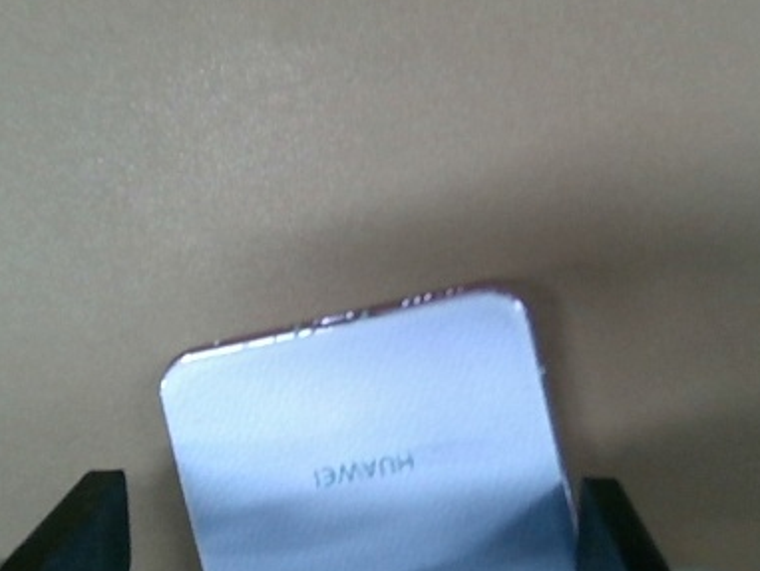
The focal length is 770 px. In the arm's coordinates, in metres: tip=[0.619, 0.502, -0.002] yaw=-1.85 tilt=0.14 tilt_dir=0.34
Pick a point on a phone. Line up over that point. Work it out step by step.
Phone: pixel (379, 502)
Spot straight below the gripper: (362, 496)
Error right in the picture ≈ 0.005 m
Error up in the picture ≈ 0.003 m
Picture right, in the arm's axes = (cos(yaw), sin(yaw)) = (cos(-1.85), sin(-1.85)) = (-0.276, -0.961)
Picture up, in the arm's axes = (-sin(yaw), cos(yaw)) = (0.961, -0.276)
Move = error right × picture right + error up × picture up = 0.005 × (-0.276, -0.961) + 0.003 × (0.961, -0.276) = (0.002, -0.006) m
New position = tip + move = (0.619, 0.502) + (0.002, -0.006) = (0.621, 0.496) m
Distance to move = √(0.002² + (-0.006)²) = 0.006 m
Already lined up (within 0.02 m)? 0.006 < 0.02, so yes
